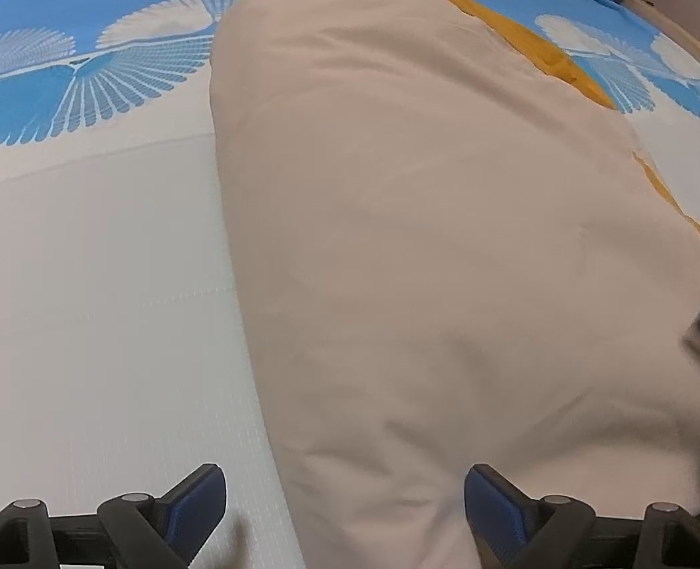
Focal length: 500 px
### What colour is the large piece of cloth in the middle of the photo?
It is beige.

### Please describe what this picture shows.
A large piece of smooth fabric lies on a white surface next to blue-and-white patterned cloth, with two dark gripper fingers at the bottom edge.

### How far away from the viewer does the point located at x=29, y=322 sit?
approx. 8.6 inches

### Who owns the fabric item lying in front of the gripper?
Can't tell from the photo.

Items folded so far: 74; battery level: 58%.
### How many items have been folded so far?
74 items.

